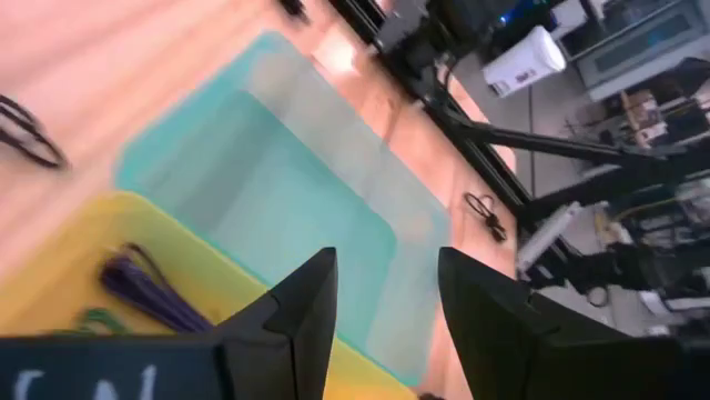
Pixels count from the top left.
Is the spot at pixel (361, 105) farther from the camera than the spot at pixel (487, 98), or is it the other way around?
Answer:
the spot at pixel (487, 98)
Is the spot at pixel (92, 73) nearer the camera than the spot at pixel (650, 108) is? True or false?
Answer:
true
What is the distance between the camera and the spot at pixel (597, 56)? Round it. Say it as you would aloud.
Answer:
four hundred thirty-one centimetres
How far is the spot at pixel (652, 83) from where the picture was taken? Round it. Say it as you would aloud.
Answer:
three hundred ninety-seven centimetres
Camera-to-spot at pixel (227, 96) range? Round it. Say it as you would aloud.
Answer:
thirty-two centimetres
